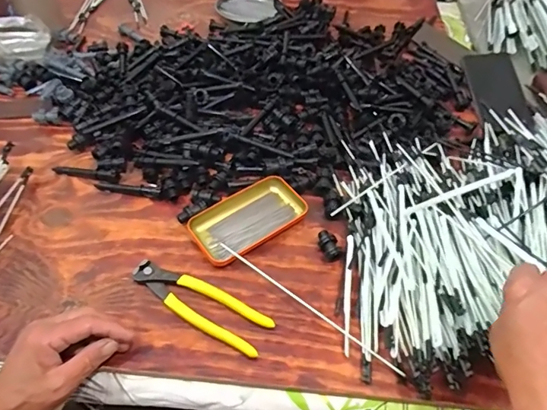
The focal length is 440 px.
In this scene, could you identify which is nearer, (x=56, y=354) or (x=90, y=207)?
(x=56, y=354)

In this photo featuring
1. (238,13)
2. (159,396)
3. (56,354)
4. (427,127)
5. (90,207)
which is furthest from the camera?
(238,13)

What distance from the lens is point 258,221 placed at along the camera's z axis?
0.571 metres

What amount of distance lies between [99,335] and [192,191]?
22.5cm

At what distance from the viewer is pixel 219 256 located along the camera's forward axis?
53.7 centimetres

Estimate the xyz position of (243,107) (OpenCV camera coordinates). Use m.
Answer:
(-0.050, -0.158, 0.714)

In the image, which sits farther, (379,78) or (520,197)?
(379,78)

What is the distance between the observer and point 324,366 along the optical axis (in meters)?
0.458

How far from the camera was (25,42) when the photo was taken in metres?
0.768

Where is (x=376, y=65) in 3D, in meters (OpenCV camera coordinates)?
(0.191, -0.261, 0.834)

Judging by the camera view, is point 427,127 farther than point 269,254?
Yes

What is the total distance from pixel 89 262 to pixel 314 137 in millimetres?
354

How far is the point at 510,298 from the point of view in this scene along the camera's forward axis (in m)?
0.358

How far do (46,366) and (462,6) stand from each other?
1080 mm

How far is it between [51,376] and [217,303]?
18.3cm

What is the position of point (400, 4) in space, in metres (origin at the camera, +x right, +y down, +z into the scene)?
(0.285, -0.452, 1.009)

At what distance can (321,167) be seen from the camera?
0.622 m

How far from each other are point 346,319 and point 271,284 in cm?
9.4

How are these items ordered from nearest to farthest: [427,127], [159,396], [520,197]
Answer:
1. [159,396]
2. [520,197]
3. [427,127]

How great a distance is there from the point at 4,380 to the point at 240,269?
0.845 ft

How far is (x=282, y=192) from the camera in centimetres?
59.8

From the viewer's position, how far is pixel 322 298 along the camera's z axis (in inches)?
19.84

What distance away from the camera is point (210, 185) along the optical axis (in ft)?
1.926
